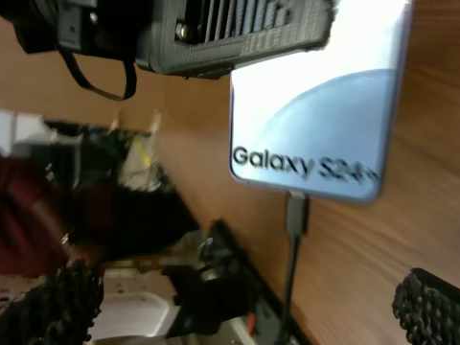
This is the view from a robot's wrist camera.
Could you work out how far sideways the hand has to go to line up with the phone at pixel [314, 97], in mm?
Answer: 25 right
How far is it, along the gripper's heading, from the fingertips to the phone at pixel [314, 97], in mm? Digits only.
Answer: 62
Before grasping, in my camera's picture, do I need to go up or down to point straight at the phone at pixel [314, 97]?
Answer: up
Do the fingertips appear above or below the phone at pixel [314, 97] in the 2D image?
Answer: below
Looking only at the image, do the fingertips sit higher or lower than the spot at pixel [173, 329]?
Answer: higher
